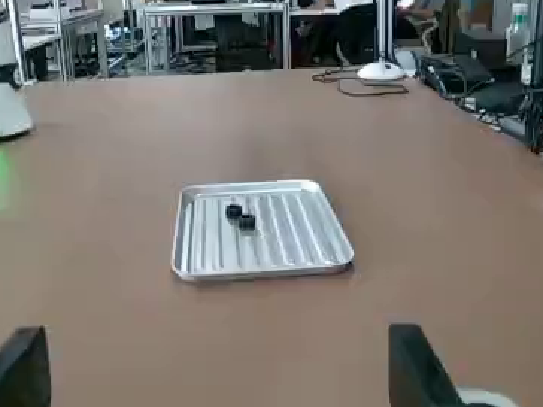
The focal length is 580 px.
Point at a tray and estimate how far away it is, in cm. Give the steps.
Position in the image: (299, 240)
Edge pixels: (174, 234), (340, 225)
Size in the image = sqrt((340 - 174)**2 + (234 - 225)**2) = 166 px
Actual size ~ 20.0 cm
Distance = focal length * actual size / size in the image = 580 * 20.0 / 166 = 69.9 cm
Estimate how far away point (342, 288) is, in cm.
58.2
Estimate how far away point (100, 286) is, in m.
0.60
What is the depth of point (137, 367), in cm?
47.6
